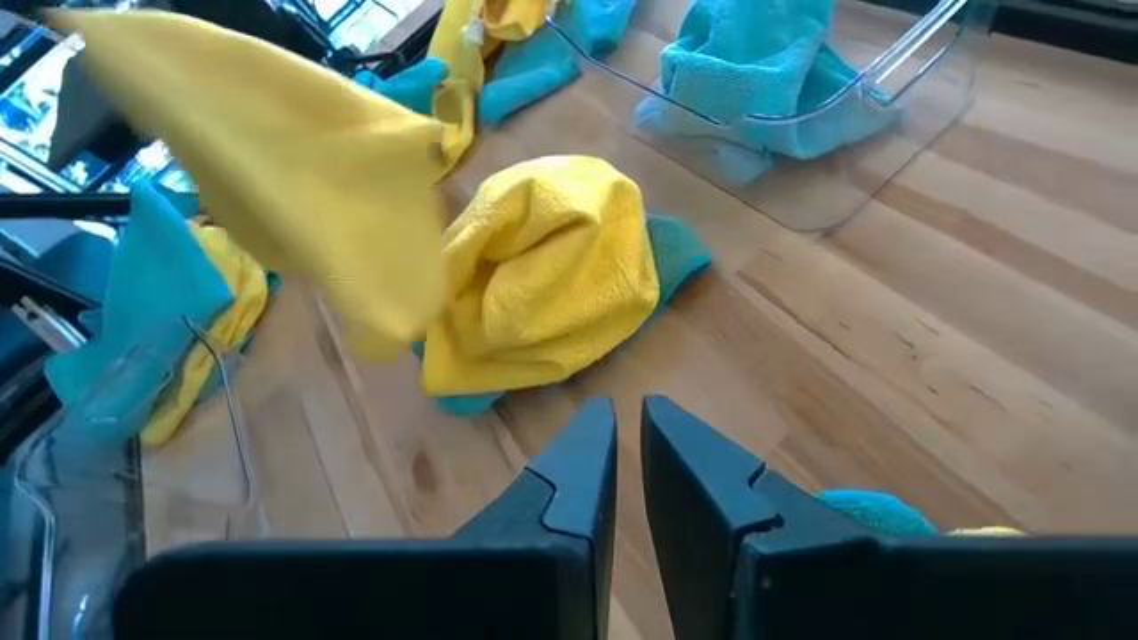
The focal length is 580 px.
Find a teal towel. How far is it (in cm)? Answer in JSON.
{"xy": [749, 63], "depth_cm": 38.3}
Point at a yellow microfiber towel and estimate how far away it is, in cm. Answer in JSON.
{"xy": [180, 400], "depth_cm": 53.7}
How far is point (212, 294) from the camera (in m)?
0.535
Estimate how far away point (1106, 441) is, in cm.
24.6
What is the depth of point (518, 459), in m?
0.370
